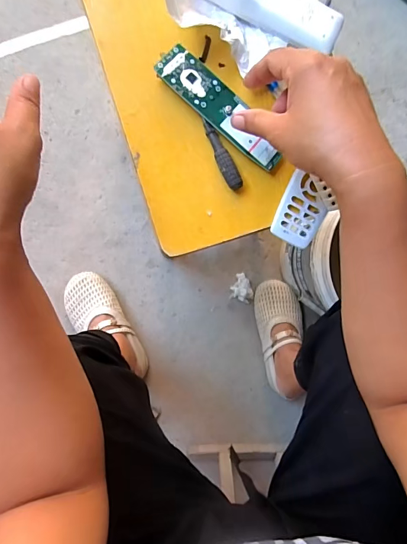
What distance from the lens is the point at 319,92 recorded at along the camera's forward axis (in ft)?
0.863

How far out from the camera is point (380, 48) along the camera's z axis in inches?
33.55

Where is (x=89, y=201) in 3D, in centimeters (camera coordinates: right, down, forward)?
(-24.1, -15.0, 78.5)

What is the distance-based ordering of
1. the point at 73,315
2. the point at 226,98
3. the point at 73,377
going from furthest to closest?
the point at 73,315, the point at 226,98, the point at 73,377

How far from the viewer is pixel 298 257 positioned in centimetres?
71.8

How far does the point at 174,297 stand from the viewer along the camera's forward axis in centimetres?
81.3

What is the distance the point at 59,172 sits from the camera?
0.776 meters

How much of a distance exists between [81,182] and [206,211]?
1.634 ft

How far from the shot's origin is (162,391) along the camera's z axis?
0.812m

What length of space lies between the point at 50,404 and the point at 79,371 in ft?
0.120

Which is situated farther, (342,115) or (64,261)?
(64,261)

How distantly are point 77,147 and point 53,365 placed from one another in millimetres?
643

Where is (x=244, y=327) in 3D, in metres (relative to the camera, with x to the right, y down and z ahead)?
(0.090, 0.123, 0.824)

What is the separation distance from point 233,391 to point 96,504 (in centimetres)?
59.3

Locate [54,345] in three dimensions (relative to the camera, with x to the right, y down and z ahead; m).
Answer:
(-0.103, 0.051, 0.257)

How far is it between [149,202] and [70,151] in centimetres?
49.8

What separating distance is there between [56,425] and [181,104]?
12.05 inches

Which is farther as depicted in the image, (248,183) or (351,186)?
(248,183)

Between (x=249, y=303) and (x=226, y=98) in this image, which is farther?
(x=249, y=303)

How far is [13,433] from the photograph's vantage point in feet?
0.796

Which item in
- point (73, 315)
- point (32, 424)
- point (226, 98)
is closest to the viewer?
point (32, 424)

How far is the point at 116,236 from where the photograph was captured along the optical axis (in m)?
0.795

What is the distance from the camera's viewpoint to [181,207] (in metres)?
0.377
